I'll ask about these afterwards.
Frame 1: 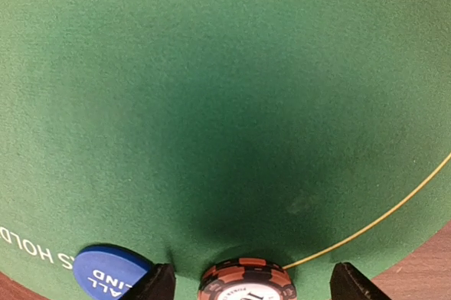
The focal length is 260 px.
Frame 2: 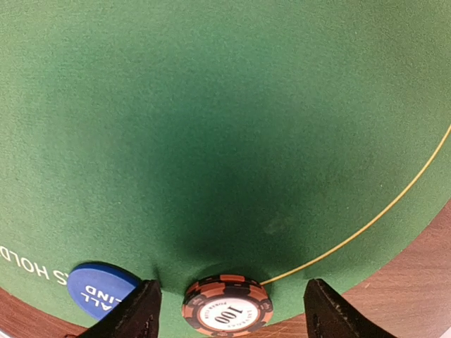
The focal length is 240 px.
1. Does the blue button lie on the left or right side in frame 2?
left
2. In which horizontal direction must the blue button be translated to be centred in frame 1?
right
